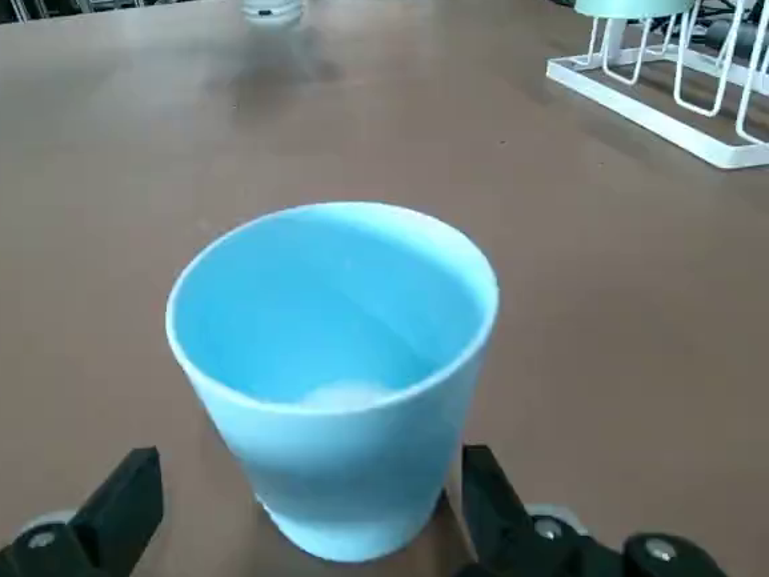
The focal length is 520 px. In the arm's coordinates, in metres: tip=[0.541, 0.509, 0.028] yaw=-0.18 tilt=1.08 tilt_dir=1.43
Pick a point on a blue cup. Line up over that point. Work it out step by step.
Blue cup: at (336, 376)
Spot straight below the gripper: (323, 496)
Gap right in the image ≈ 0.006 m
Gap up in the image ≈ 0.031 m
Image right, in the arm's axes = (cos(yaw), sin(yaw)) = (cos(-0.18), sin(-0.18)) = (0.984, -0.179)
Image up, in the arm's axes = (-sin(yaw), cos(yaw)) = (0.179, 0.984)
Move = gap right × image right + gap up × image up = 0.006 × (0.984, -0.179) + 0.031 × (0.179, 0.984) = (0.011, 0.029) m
Goal = tip + move = (0.541, 0.509) + (0.011, 0.029) = (0.552, 0.538) m
Distance to move = √(0.011² + 0.029²) = 0.031 m
Lined up before moving (within 0.02 m)? 0.031 ≥ 0.02, so no
